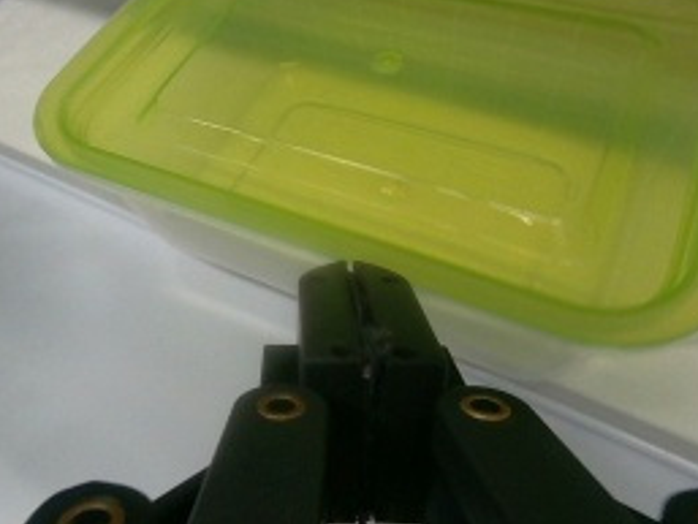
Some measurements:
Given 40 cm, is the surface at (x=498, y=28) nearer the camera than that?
Yes.

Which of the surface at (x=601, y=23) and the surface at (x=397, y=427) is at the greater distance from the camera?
The surface at (x=601, y=23) is farther.

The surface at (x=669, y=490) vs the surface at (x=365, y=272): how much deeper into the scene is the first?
The gap is 4.4 cm.

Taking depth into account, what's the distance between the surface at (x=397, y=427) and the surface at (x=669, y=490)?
Roughly 9.9 cm.

